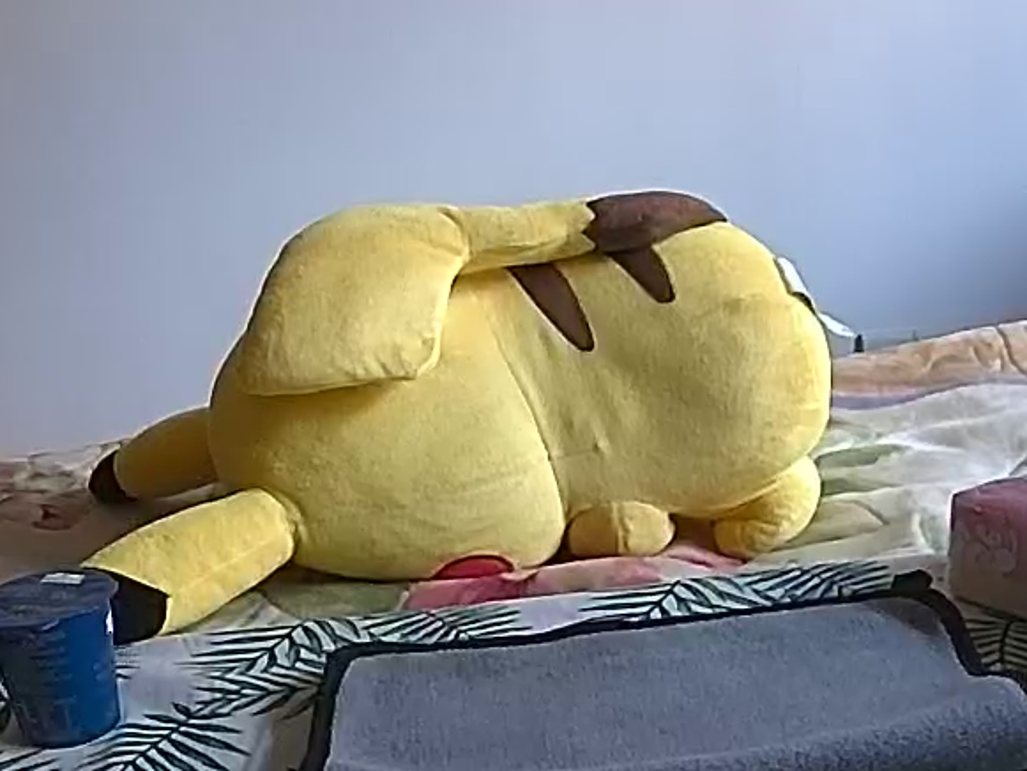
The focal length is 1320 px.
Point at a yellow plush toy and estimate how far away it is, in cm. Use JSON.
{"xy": [538, 381], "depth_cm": 74.1}
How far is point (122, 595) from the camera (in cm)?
64.2
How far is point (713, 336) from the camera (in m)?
0.734
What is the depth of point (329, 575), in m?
0.731
